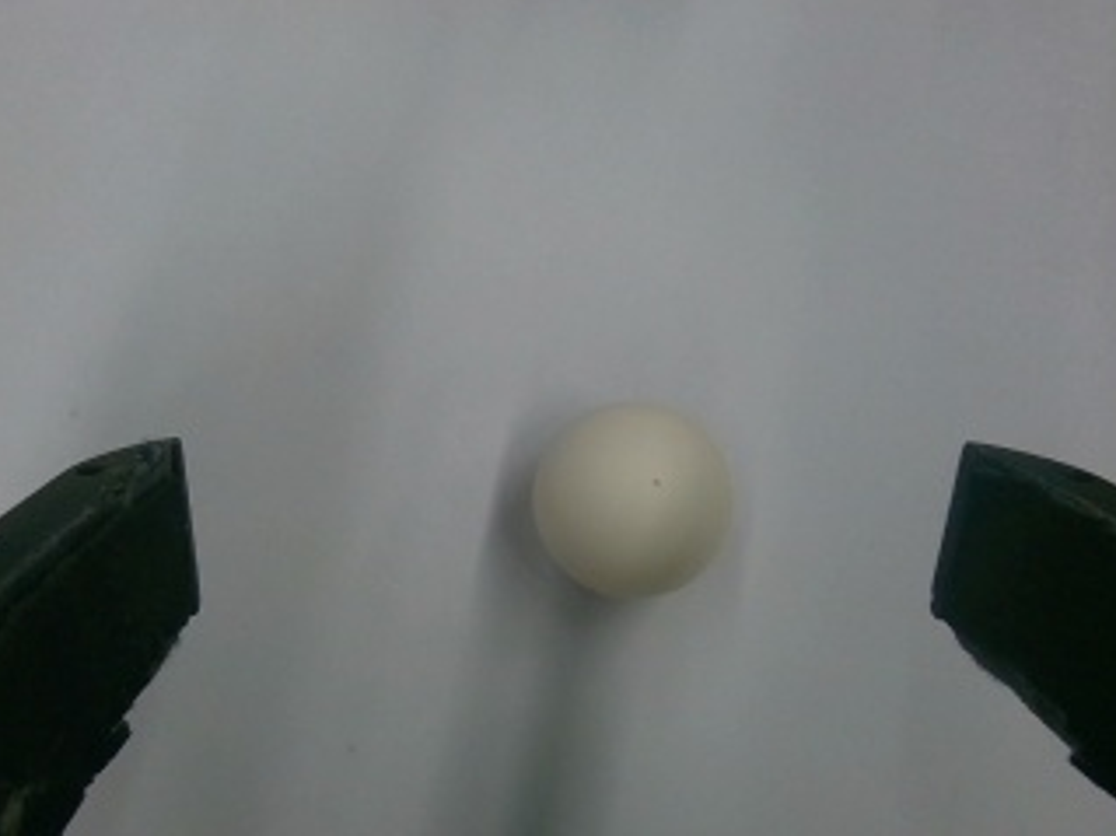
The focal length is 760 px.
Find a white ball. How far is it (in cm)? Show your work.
Location: (634, 491)
Endpoints: (566, 433), (702, 569)
Span in the image = √((702 − 566)² + (569 − 433)²) = 192 px
Actual span ≈ 3.7 cm
Distance from the camera = focal length × actual span ÷ span in the image = 760 × 3.7 ÷ 192 = 14.6 cm
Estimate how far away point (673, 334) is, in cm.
18.4
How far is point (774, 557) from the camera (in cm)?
16.9
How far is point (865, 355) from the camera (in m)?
0.182
